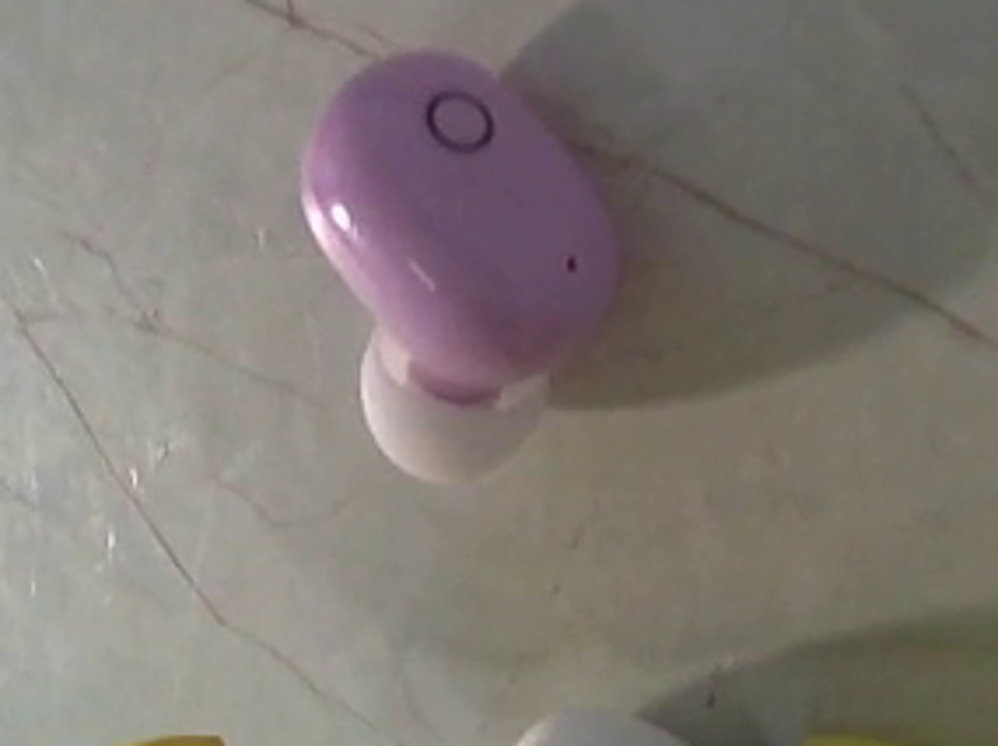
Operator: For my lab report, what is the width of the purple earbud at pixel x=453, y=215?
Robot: 16 mm.
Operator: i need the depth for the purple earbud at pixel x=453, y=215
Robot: 79 mm.
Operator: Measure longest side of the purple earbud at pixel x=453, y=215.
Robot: 26 mm.
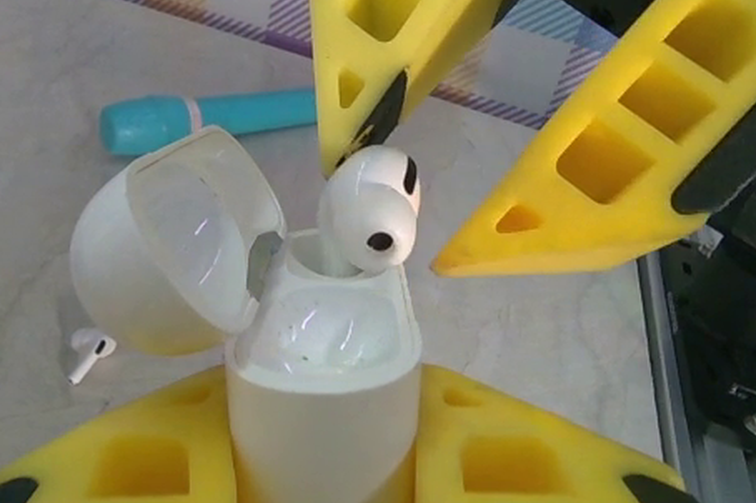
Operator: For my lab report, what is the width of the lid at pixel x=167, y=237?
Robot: 20 mm.
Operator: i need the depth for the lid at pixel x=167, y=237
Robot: 63 mm.
